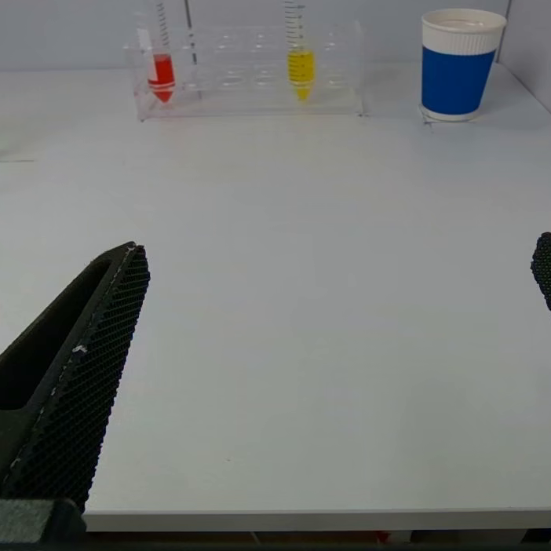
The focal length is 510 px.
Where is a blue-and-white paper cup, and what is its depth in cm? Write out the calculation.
Pixel: (463, 31)
Edges: (423, 64), (492, 65)
Span in the image = sqrt((492 - 423)^2 + (65 - 64)^2) = 69 px
Actual span: about 6.4 cm
Depth = focal length * actual span / span in the image = 510 * 6.4 / 69 = 47.3 cm
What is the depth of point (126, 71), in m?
0.659
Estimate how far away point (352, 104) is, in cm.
54.0
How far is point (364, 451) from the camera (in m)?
0.235
